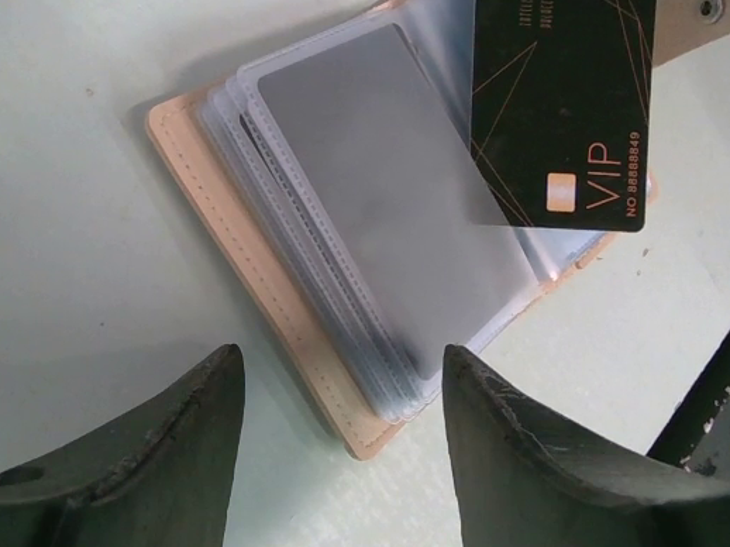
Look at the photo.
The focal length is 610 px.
Input: Please report the distance between the fingertips and the black credit card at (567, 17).
Output: 117 mm
